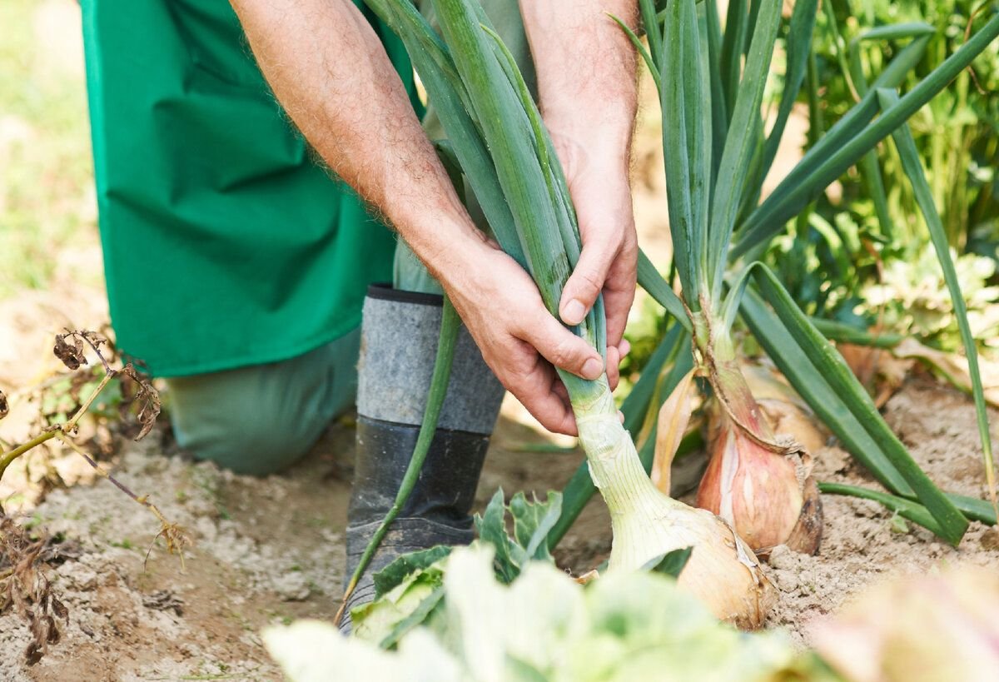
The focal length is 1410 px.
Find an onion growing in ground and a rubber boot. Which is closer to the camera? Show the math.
Onion growing in ground: pixel (668, 523), depth ≈ 89.2 cm
Rubber boot: pixel (398, 433), depth ≈ 114.7 cm
Compare the depths: 89.2 < 114.7
Closer to the camera: onion growing in ground
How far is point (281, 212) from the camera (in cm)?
139.9
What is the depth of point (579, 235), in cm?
96.1
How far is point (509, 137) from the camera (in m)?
0.89
